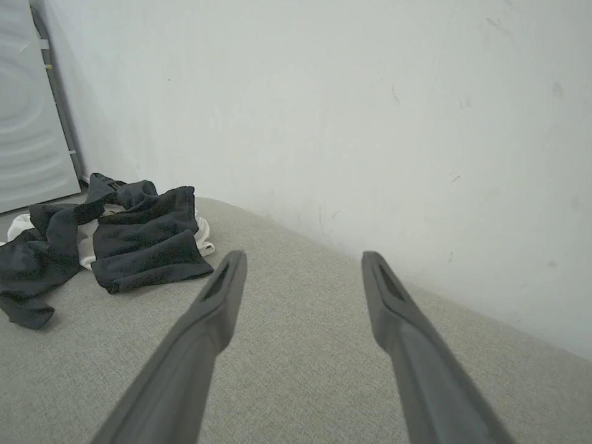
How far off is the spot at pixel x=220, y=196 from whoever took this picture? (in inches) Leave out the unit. 33.5
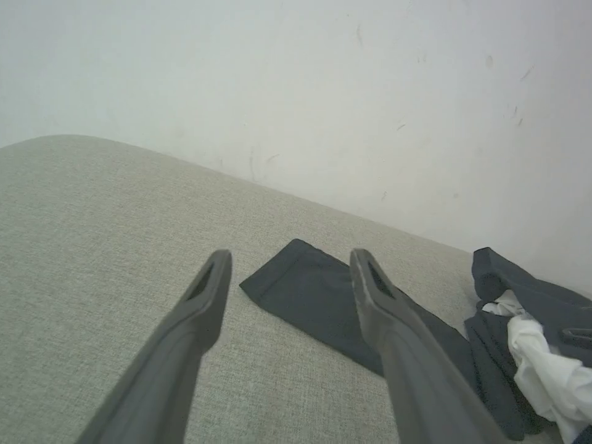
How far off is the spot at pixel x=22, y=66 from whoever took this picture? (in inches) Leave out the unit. 21.0
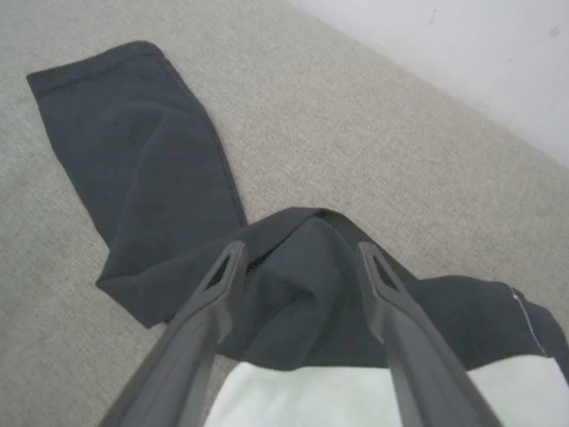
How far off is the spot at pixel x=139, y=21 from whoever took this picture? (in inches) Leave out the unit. 11.0
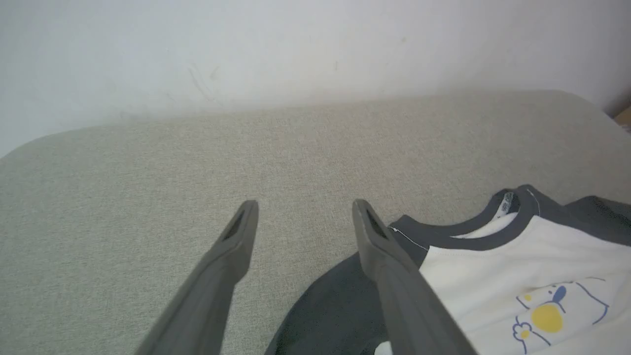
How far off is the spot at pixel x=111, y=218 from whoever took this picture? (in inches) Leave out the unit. 9.8
